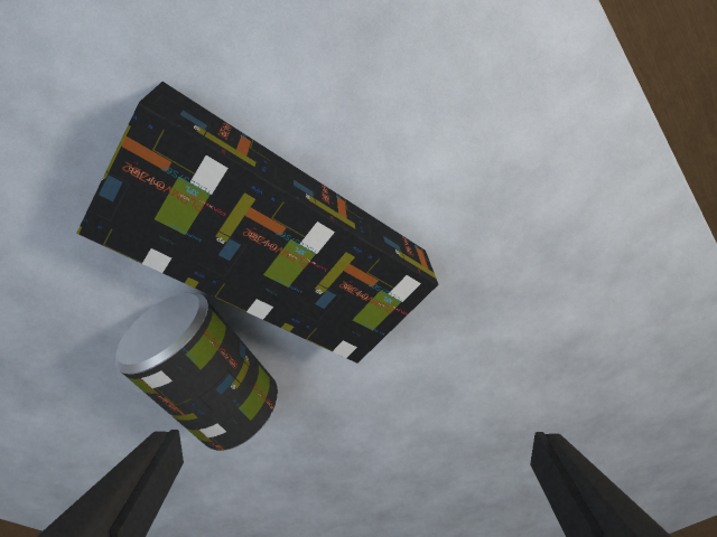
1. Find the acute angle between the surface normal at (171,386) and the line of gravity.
about 5 deg
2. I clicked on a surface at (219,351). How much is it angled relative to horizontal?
about 66 deg
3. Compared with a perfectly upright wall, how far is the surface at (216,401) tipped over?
about 62 deg
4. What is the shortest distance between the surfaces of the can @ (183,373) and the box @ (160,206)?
about 2.1 centimeters
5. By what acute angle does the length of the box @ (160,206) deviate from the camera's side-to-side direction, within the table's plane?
about 37 deg
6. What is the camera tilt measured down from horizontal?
about 54 deg
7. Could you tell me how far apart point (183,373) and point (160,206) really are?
about 11.4 centimeters
